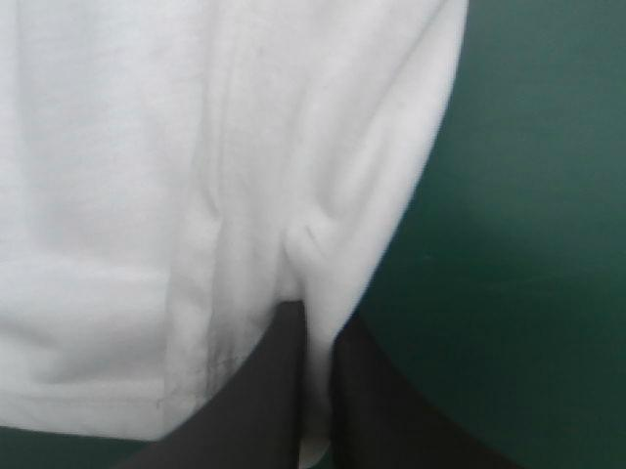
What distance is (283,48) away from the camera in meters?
0.106

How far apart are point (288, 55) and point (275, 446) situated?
0.253ft

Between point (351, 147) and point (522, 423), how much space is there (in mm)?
82

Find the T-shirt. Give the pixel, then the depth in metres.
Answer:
[324,253], 0.107 metres

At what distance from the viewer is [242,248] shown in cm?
11.6

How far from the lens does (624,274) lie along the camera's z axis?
0.107m

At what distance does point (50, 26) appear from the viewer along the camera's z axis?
4.31 inches

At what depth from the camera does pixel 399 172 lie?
10.2cm

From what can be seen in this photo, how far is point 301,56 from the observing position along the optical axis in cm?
10.5

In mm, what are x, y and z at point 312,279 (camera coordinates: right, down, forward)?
(0, 15, 108)

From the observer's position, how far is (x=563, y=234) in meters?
0.106

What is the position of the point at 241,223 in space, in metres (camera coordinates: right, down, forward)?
(-0.017, 0.003, 0.115)

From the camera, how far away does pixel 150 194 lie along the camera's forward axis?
117 millimetres

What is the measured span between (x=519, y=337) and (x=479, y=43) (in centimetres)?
6.8

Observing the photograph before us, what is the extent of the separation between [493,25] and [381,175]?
0.118 feet

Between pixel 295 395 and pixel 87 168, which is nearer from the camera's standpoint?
pixel 295 395
